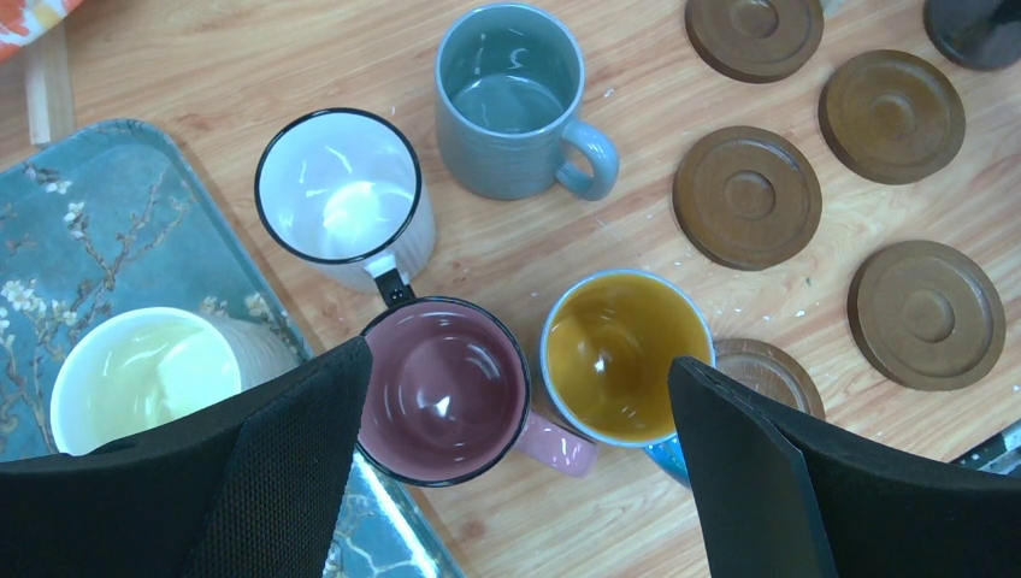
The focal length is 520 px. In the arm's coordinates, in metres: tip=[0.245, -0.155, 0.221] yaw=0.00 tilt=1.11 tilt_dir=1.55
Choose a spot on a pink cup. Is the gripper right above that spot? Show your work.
Pink cup: pixel (448, 418)
Spot straight below the gripper: (510, 384)
Gap right in the picture ≈ -0.038 m
Gap up in the picture ≈ -0.017 m
Picture right, in the arm's axes = (cos(yaw), sin(yaw)) = (cos(0.00), sin(0.00)) = (1.000, 0.000)
Picture up, in the arm's axes = (-sin(yaw), cos(yaw)) = (0.000, 1.000)
Move = gap right * picture right + gap up * picture up = -0.038 * (1.000, 0.000) + (-0.017) * (0.000, 1.000) = (-0.038, -0.017) m
New position = tip + move = (0.245, -0.155) + (-0.038, -0.017) = (0.207, -0.172) m
Distance to move = sqrt((-0.038)^2 + (-0.017)^2) = 0.042 m
Lined up (within 0.02 m)? 0.042 >= 0.02, so no
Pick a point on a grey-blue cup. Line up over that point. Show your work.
Grey-blue cup: pixel (508, 59)
Spot straight below the gripper: (510, 384)
Gap right in the picture ≈ -0.005 m
Gap up in the picture ≈ 0.229 m
Picture right, in the arm's axes = (cos(yaw), sin(yaw)) = (cos(0.00), sin(0.00)) = (1.000, 0.000)
Picture up, in the arm's axes = (-sin(yaw), cos(yaw)) = (0.000, 1.000)
Move = gap right * picture right + gap up * picture up = -0.005 * (1.000, 0.000) + 0.229 * (0.000, 1.000) = (-0.005, 0.229) m
New position = tip + move = (0.245, -0.155) + (-0.005, 0.229) = (0.240, 0.074) m
Distance to move = sqrt((-0.005)^2 + 0.229^2) = 0.229 m
Lined up before the move (within 0.02 m)? 0.229 >= 0.02, so no
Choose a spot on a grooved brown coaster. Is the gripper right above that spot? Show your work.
Grooved brown coaster: pixel (926, 319)
Spot straight below the gripper: (510, 384)
Gap right in the picture ≈ 0.303 m
Gap up in the picture ≈ 0.058 m
Picture right, in the arm's axes = (cos(yaw), sin(yaw)) = (cos(0.00), sin(0.00)) = (1.000, 0.000)
Picture up, in the arm's axes = (-sin(yaw), cos(yaw)) = (0.000, 1.000)
Move = gap right * picture right + gap up * picture up = 0.303 * (1.000, 0.000) + 0.058 * (0.000, 1.000) = (0.303, 0.058) m
New position = tip + move = (0.245, -0.155) + (0.303, 0.058) = (0.548, -0.097) m
Distance to move = sqrt(0.303^2 + 0.058^2) = 0.309 m
Lined up (within 0.02 m)? 0.309 >= 0.02, so no
